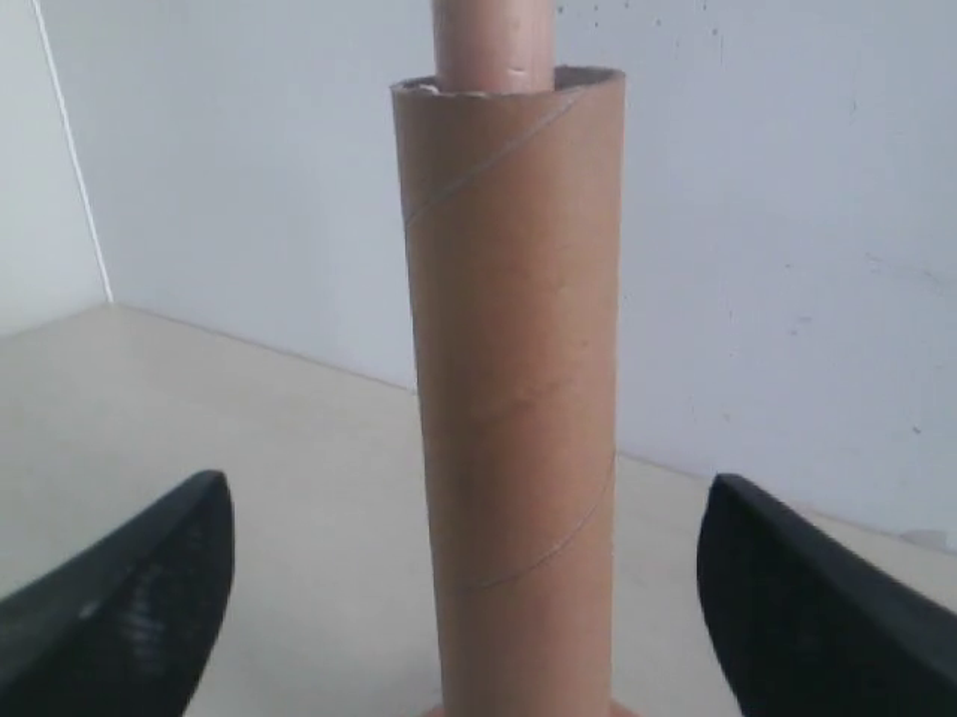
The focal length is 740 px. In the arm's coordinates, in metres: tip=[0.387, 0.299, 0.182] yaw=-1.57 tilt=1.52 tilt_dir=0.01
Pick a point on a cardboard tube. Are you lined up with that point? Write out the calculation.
Cardboard tube: at (510, 175)
Where the gripper would land, going straight down: below the picture
Offset right in the picture ≈ 0.012 m
Offset up in the picture ≈ 0.047 m
Picture right, in the arm's axes = (cos(yaw), sin(yaw)) = (cos(-1.57), sin(-1.57)) = (0.001, -1.000)
Picture up, in the arm's axes = (-sin(yaw), cos(yaw)) = (1.000, 0.001)
Move = offset right · picture right + offset up · picture up = 0.012 · (0.001, -1.000) + 0.047 · (1.000, 0.001) = (0.047, -0.012) m
New position = tip + move = (0.387, 0.299) + (0.047, -0.012) = (0.434, 0.287) m
Length of the move = √(0.047² + (-0.012)²) = 0.049 m
Lined up (within 0.02 m)? 0.049 ≥ 0.02, so no
